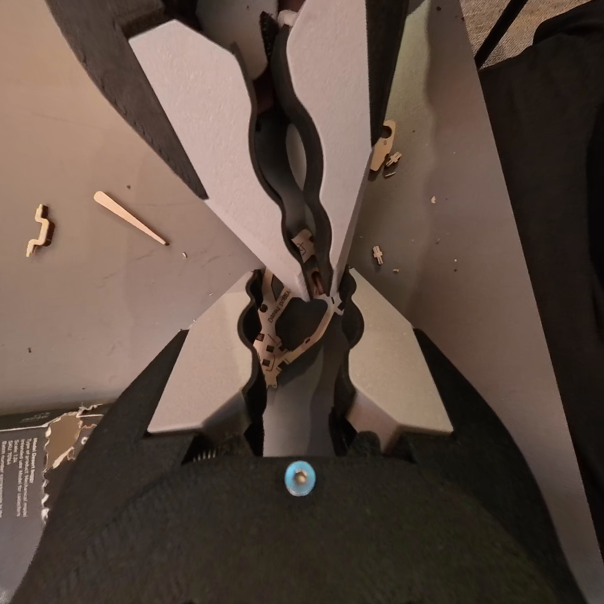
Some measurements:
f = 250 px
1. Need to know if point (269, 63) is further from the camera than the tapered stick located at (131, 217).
No
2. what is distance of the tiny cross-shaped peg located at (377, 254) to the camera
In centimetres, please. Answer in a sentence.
It's 14.8 cm away.
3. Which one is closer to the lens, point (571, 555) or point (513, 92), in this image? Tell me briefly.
Should be point (571, 555).
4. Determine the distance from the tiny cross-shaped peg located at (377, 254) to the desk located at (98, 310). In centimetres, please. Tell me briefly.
About 17.1 cm apart.
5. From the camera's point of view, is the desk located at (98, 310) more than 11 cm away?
Yes
